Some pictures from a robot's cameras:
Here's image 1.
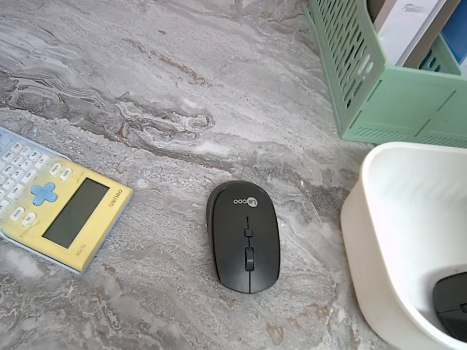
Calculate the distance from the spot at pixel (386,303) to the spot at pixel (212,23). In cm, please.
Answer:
~38.7 cm.
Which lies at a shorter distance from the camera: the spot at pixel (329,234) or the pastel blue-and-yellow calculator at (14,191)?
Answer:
The pastel blue-and-yellow calculator at (14,191).
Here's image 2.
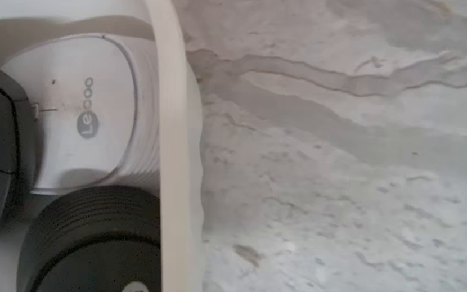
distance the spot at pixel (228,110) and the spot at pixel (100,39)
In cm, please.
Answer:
~5.6 cm.
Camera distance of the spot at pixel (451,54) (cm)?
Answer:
~14.1 cm.
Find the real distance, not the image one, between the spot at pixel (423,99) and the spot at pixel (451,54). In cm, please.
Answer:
~1.7 cm.
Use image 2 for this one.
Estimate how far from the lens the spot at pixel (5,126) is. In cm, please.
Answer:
~12.4 cm.
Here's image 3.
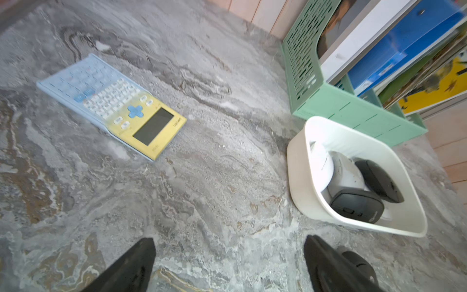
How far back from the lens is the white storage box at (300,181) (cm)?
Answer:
~25.0 cm.
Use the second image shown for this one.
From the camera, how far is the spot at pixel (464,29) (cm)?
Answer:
~14.1 cm.
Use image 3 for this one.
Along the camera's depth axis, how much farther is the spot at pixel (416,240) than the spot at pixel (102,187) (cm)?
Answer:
~15.4 cm.
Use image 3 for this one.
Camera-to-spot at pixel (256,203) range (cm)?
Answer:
~24.7 cm.
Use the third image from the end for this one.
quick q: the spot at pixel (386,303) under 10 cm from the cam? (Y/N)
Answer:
N.
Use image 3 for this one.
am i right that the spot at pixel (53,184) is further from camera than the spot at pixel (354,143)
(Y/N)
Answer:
N.
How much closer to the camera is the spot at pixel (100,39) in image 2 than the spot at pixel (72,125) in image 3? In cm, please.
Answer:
6.9 cm.
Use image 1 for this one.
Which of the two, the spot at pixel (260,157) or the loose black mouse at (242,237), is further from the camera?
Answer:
The spot at pixel (260,157).
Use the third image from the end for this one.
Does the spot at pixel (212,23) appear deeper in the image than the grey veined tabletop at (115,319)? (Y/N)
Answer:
Y.
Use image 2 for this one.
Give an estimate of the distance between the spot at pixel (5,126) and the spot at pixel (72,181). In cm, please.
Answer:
~3.0 cm.
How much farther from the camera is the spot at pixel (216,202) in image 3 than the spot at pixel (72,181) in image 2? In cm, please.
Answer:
9.7 cm.
